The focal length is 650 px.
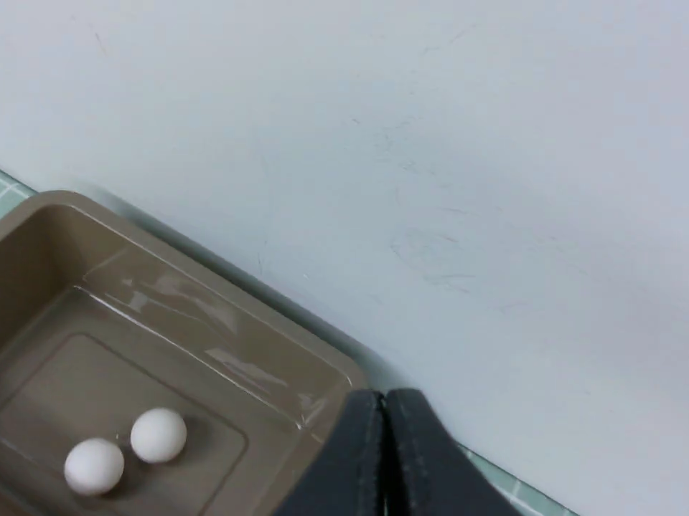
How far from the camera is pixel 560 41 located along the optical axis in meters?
0.23

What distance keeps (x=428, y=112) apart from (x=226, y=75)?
11.4 cm

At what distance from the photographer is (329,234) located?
412 mm

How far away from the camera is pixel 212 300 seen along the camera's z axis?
1.597 ft

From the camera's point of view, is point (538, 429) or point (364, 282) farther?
point (538, 429)

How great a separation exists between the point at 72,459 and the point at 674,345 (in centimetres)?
38.8

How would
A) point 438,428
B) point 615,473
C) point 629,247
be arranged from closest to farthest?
point 438,428, point 629,247, point 615,473

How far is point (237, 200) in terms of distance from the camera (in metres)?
0.43

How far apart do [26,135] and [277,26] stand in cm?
30.2

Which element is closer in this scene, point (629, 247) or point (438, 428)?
point (438, 428)

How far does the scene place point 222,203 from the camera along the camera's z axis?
445 mm

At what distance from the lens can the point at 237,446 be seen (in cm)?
50.8

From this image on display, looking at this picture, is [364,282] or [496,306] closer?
[496,306]

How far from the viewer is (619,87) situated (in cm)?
23.7

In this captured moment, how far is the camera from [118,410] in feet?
1.65

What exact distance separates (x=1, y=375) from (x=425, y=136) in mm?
384

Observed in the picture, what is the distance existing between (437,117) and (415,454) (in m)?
0.22

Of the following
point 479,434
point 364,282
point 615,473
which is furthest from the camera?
point 479,434

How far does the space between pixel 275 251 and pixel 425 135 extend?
186 millimetres

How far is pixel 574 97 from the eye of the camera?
24.9 cm

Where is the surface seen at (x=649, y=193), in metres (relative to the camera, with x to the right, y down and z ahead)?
(0.125, -0.027, 0.265)

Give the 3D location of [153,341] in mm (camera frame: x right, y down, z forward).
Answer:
(-155, 68, 535)

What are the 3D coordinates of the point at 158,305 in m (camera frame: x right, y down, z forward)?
(-0.151, 0.039, 0.535)
